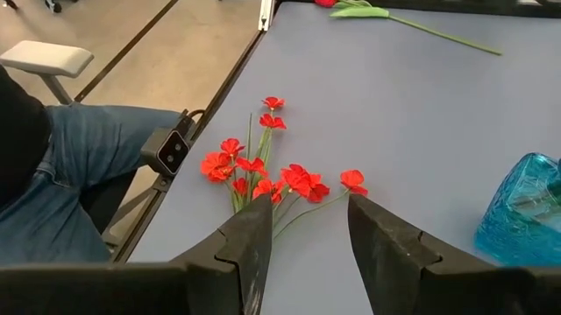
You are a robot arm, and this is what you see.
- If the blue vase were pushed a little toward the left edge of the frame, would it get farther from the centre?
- no
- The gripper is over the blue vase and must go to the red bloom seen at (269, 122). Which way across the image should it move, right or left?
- left
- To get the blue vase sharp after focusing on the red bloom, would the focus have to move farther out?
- no
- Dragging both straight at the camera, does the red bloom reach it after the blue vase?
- yes
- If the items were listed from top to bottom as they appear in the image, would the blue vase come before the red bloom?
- no
